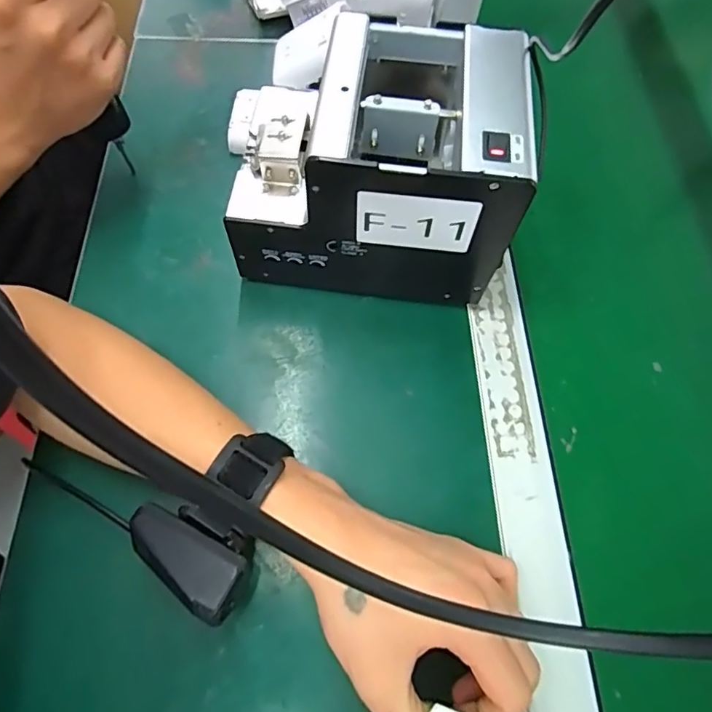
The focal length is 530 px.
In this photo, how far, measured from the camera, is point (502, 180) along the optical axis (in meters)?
0.273

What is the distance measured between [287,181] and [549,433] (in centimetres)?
25.1

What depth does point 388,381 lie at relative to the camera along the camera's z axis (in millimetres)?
385

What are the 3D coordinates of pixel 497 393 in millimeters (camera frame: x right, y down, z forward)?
(101, 25, 386)

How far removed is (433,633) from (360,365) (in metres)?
0.173

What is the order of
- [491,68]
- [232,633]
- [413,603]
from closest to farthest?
[413,603]
[491,68]
[232,633]

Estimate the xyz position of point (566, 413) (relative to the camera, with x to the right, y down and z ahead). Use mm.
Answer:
(152, 39, 393)

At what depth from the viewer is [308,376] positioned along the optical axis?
38.4 centimetres

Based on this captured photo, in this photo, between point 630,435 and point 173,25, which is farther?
point 173,25

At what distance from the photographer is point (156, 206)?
425mm

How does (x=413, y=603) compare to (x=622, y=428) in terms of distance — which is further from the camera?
(x=622, y=428)

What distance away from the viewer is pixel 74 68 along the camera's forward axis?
0.304 metres

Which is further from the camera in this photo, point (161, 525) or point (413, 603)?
point (161, 525)

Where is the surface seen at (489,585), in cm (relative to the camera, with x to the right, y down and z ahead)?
(6.9, 11.7, 29.3)

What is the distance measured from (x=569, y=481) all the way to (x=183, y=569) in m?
0.249

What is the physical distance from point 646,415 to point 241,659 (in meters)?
0.313

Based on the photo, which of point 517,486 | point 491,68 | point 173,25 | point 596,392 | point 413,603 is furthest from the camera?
point 173,25

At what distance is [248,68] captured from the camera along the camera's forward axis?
48.8 centimetres

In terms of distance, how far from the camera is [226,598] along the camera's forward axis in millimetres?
287

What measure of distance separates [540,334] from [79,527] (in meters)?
0.338

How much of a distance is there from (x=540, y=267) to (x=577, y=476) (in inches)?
6.18

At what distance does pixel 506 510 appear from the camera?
1.167ft

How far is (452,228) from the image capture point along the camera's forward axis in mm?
314
